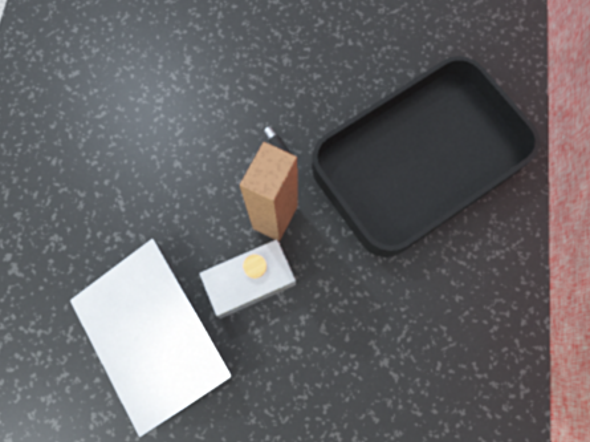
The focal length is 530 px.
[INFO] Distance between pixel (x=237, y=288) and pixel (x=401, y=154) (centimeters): 23.2
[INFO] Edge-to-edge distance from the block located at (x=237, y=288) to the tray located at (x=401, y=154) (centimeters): 7.4
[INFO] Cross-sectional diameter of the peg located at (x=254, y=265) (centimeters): 2.3
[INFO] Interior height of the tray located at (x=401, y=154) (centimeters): 2.7
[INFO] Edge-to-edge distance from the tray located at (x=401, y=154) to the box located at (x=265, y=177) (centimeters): 3.3
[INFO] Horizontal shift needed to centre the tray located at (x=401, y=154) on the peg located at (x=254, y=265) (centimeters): 21.9
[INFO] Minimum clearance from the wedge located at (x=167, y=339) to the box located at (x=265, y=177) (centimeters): 9.3
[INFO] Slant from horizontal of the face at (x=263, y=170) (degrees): 0
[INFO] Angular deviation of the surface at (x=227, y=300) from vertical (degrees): 89
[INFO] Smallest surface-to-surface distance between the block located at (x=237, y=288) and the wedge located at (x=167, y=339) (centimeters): 1.6
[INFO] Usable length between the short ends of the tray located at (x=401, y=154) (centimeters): 21.2
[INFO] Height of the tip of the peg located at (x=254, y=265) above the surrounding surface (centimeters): 0.7
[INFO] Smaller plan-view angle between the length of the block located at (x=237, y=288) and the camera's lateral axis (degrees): 24
